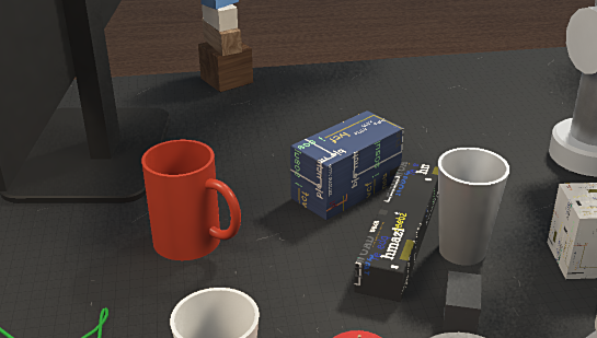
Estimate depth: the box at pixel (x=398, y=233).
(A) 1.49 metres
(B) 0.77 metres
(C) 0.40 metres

B

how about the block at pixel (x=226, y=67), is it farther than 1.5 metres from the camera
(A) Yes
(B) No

B

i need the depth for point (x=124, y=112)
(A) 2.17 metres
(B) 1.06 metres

B

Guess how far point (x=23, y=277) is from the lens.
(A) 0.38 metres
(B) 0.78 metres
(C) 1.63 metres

B

